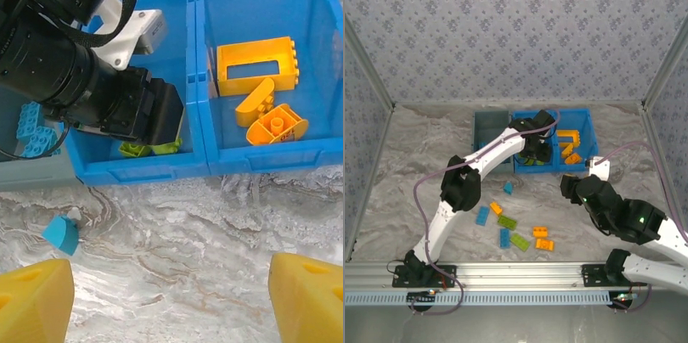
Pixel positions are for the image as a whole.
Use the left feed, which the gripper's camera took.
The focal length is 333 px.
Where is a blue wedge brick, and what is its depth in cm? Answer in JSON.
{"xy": [61, 234], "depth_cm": 37.1}
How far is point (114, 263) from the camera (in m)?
0.370
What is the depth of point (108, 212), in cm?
40.7
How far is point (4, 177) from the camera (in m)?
0.414
